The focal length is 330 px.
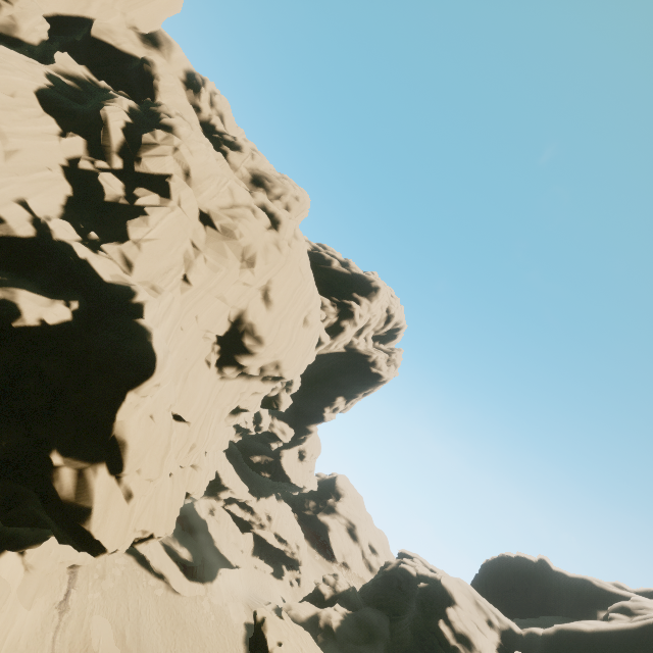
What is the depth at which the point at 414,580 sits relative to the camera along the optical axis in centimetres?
4634

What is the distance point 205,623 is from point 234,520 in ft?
62.7

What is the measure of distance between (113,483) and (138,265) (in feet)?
26.4

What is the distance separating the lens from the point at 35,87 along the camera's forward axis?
54.0ft

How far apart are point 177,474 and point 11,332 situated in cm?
1141

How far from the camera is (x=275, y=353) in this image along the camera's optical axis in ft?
77.3

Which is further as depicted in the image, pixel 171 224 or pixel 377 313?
pixel 377 313

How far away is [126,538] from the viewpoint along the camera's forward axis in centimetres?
1007

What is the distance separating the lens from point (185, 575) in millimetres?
36219

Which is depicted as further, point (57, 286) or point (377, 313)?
point (377, 313)

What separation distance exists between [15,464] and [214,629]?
37036mm

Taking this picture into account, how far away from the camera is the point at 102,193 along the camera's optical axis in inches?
617

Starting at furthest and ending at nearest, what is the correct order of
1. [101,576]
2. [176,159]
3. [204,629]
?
1. [204,629]
2. [101,576]
3. [176,159]

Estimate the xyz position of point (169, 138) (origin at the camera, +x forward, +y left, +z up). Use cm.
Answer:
(2019, 968, 1164)

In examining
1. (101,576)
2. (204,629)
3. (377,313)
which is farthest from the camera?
(377,313)

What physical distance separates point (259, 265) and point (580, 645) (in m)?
48.6

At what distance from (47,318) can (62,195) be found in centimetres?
817

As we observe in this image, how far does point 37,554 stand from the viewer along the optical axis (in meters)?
25.6

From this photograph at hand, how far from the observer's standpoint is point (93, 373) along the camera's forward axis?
1038cm

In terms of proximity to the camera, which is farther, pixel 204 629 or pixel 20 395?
pixel 204 629

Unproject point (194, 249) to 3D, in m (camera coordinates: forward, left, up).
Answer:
(17.33, 7.01, 4.09)

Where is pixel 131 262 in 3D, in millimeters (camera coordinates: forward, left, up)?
(13141, 7864, 2567)

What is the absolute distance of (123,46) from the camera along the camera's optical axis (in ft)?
96.7
